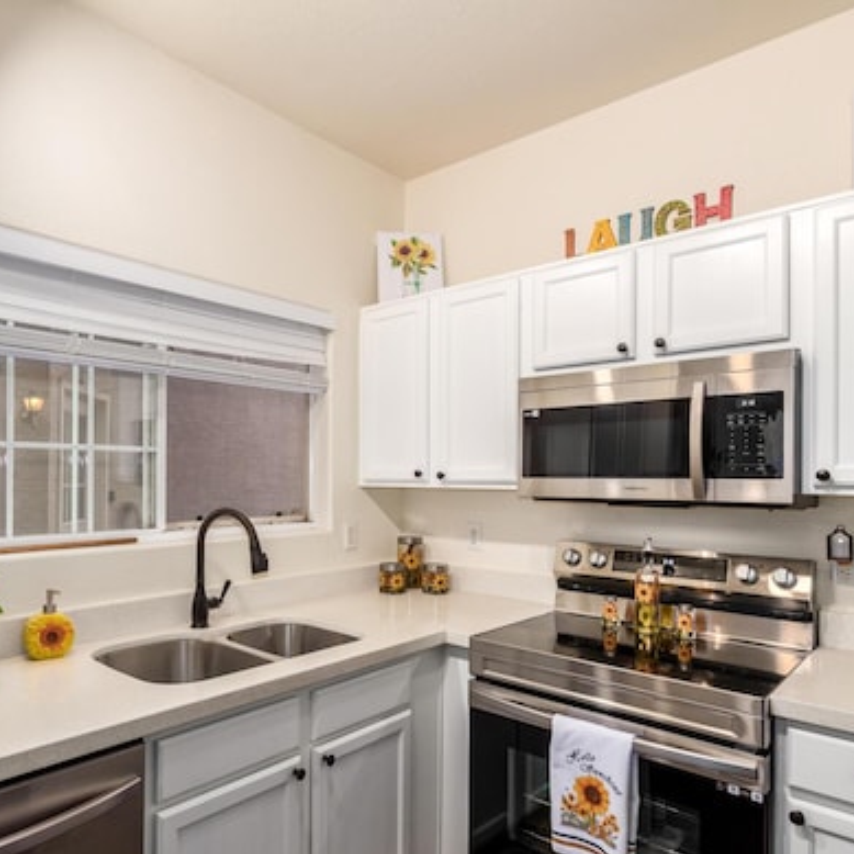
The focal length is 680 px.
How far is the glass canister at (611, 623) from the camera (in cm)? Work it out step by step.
Endpoints: (610, 598), (612, 655)
Physical span ≈ 17.7 cm
Span in the image = √((612 − 610)² + (655 − 598)²) = 57 px
Depth = focal length × physical span ÷ span in the image = 680 × 17.7 ÷ 57 = 211.2 cm
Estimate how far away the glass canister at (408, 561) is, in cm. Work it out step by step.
Endpoints: (410, 534), (410, 588)
Physical span ≈ 22.7 cm
Span in the image = 588 − 534 = 54 px
Depth = focal length × physical span ÷ span in the image = 680 × 22.7 ÷ 54 = 285.9 cm
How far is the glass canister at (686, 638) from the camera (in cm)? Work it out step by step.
Endpoints: (686, 604), (684, 671)
Physical span ≈ 19.8 cm
Span in the image = √((686 − 684)² + (671 − 604)²) = 67 px
Depth = focal length × physical span ÷ span in the image = 680 × 19.8 ÷ 67 = 201.0 cm
